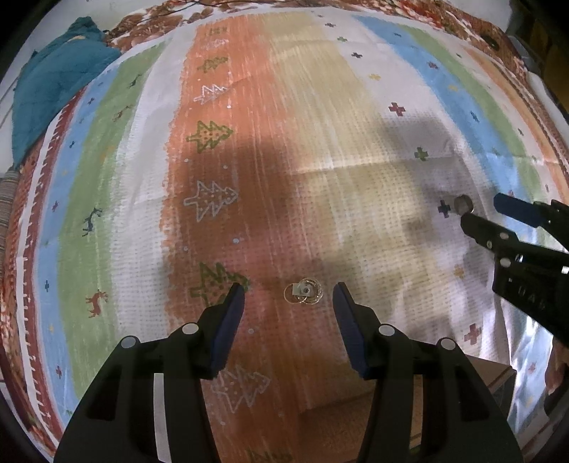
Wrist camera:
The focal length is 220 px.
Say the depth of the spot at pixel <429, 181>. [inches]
6.3 inches
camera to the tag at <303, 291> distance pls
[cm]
14.1 centimeters
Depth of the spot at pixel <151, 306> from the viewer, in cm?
13.5 centimeters
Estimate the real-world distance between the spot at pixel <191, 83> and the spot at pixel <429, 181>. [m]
0.281 meters
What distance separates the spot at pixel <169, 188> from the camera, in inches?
6.3 inches
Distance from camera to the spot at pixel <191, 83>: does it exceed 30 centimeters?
Nope
